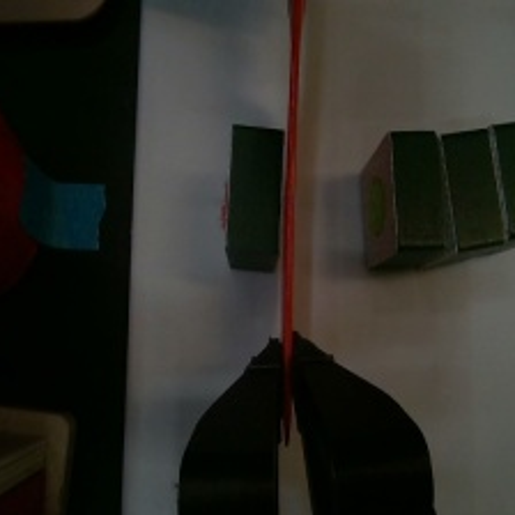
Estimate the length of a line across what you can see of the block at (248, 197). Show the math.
Actual size ~ 1.6 cm
Edge pixels: (228, 197), (278, 199)
Apparent size = sqrt((278 - 228)**2 + (199 - 197)**2) = 50 px
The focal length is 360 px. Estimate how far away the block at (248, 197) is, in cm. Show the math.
Depth = focal length * actual size / apparent size = 360 * 1.6 / 50 = 11.5 cm
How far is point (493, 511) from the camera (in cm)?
15.1
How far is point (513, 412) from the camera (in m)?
0.154
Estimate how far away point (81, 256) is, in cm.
14.7
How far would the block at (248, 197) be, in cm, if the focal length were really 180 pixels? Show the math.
Depth = focal length * actual size / apparent size = 180 * 1.6 / 50 = 5.8 cm
